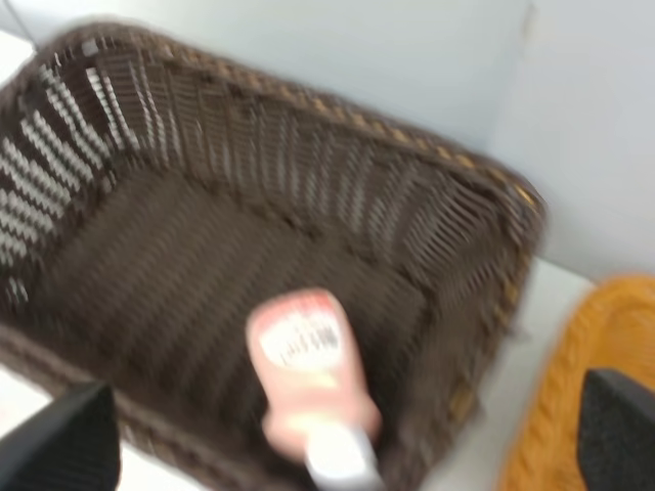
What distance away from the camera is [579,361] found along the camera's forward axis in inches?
11.26

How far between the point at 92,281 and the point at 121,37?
0.498ft

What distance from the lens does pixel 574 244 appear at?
37.6 cm

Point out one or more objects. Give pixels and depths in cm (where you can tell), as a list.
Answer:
- pink white-capped bottle (305,382)
- dark brown basket (206,165): 41.4 cm

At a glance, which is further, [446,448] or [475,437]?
[475,437]

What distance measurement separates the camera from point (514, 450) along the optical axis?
0.273 meters

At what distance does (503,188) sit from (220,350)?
18.9 centimetres

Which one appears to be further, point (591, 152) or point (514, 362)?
point (514, 362)

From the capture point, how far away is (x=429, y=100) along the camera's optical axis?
1.159 ft

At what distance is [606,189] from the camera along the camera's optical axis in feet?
1.080

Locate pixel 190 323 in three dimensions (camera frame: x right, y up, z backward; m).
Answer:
(-0.084, -0.045, -0.383)

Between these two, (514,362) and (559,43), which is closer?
(559,43)

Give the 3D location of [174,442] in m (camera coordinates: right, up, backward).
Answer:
(-0.067, -0.085, -0.274)

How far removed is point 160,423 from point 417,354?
158 mm

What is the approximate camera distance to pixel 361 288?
0.391 metres

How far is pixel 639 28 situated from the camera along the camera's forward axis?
25.2 cm

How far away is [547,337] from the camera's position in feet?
1.247

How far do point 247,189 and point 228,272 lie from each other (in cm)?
5.7
